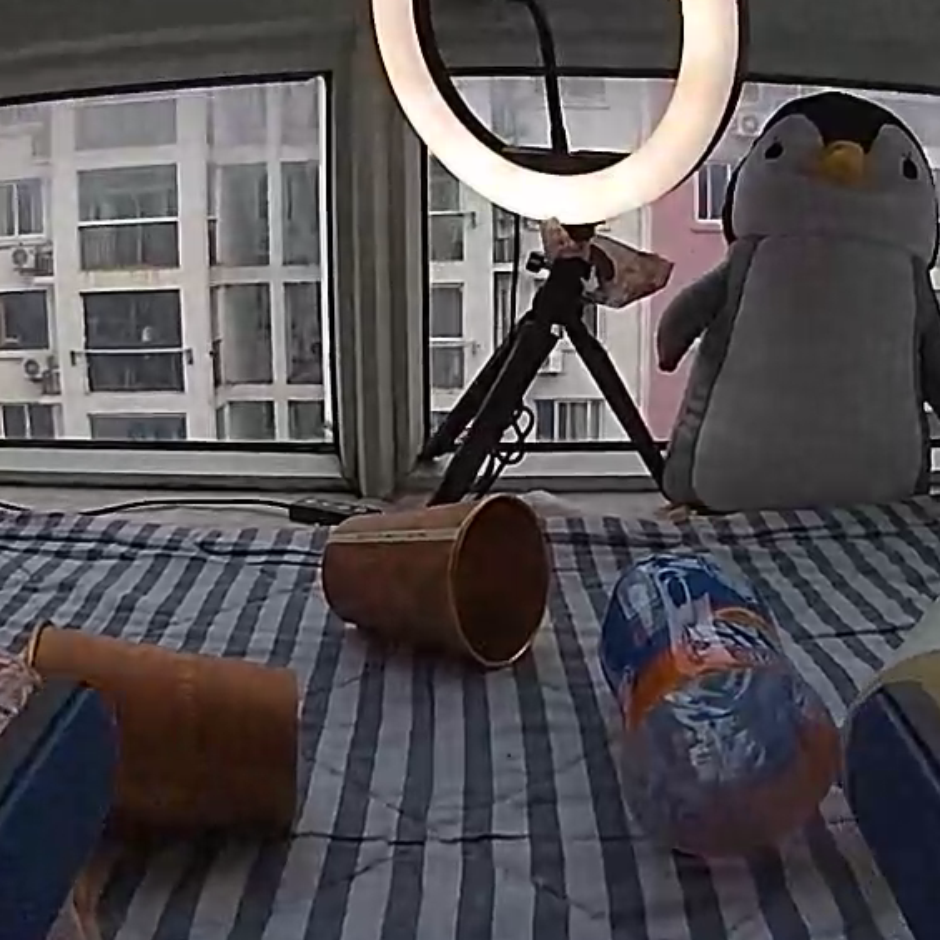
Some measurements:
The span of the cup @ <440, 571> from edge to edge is 6.1 centimeters.
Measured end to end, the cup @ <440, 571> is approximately 10.0 centimeters.
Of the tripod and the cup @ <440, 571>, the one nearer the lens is the cup.
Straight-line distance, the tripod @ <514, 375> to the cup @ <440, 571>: 24.0 centimeters.
